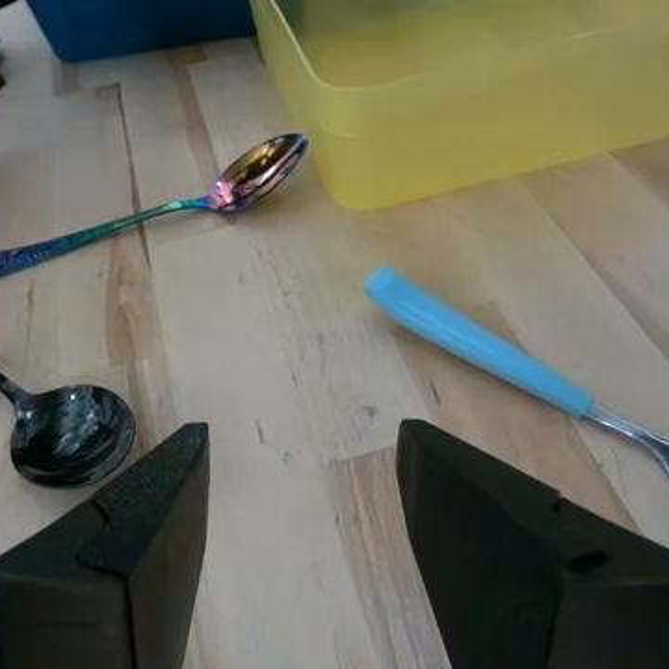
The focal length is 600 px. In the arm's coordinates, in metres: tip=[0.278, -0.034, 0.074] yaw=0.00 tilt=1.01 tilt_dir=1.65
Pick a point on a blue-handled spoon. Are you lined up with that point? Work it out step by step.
Blue-handled spoon: at (73, 420)
Going straight down, the gripper lands at: (324, 586)
Offset right in the image ~ -0.082 m
Offset up in the image ~ 0.054 m
Image right, in the arm's axes = (cos(yaw), sin(yaw)) = (cos(0.00), sin(0.00)) = (1.000, 0.000)
Image up, in the arm's axes = (-sin(yaw), cos(yaw)) = (0.000, 1.000)
Move = offset right * image right + offset up * image up = -0.082 * (1.000, 0.000) + 0.054 * (0.000, 1.000) = (-0.082, 0.054) m
Goal = tip + move = (0.278, -0.034) + (-0.082, 0.054) = (0.196, 0.020) m
Length of the move = sqrt((-0.082)**2 + 0.054**2) = 0.098 m
Lined up (within 0.02 m)? 0.098 >= 0.02, so no
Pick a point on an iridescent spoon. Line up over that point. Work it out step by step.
Iridescent spoon: at (259, 170)
Going straight down, the gripper lands at: (324, 586)
Offset right in the image ~ -0.016 m
Offset up in the image ~ 0.182 m
Image right, in the arm's axes = (cos(yaw), sin(yaw)) = (cos(0.00), sin(0.00)) = (1.000, 0.000)
Image up, in the arm's axes = (-sin(yaw), cos(yaw)) = (0.000, 1.000)
Move = offset right * image right + offset up * image up = -0.016 * (1.000, 0.000) + 0.182 * (0.000, 1.000) = (-0.016, 0.182) m
Goal = tip + move = (0.278, -0.034) + (-0.016, 0.182) = (0.262, 0.148) m
Length of the move = sqrt((-0.016)**2 + 0.182**2) = 0.183 m
Already lined up (within 0.02 m)? 0.183 >= 0.02, so no
